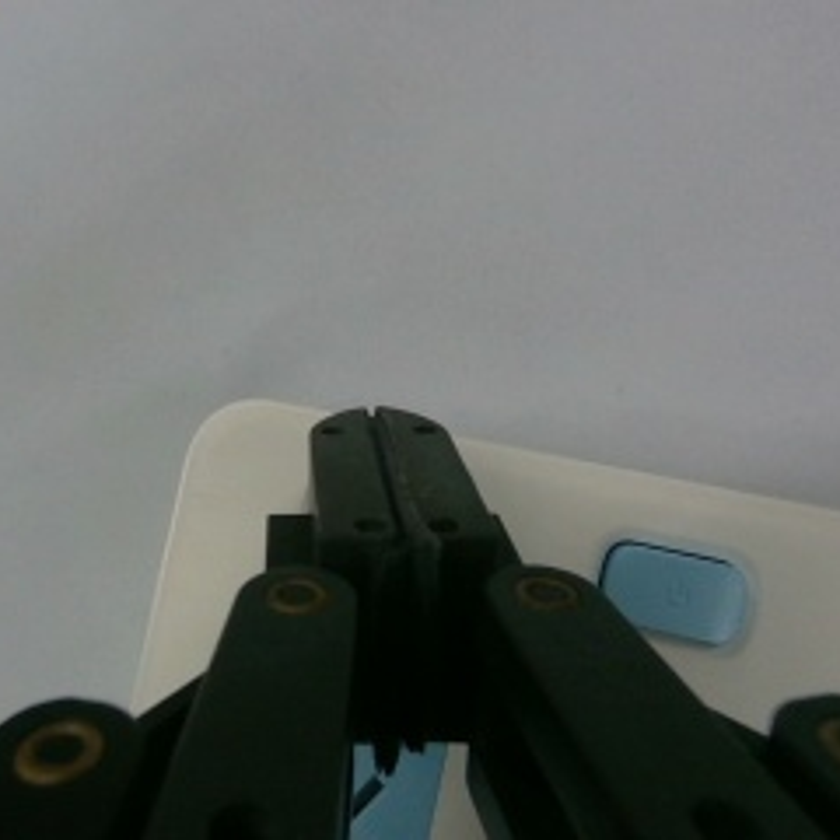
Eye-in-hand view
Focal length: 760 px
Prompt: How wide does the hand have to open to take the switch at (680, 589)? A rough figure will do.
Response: approx. 1 cm

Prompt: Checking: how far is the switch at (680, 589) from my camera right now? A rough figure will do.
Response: approx. 10 cm

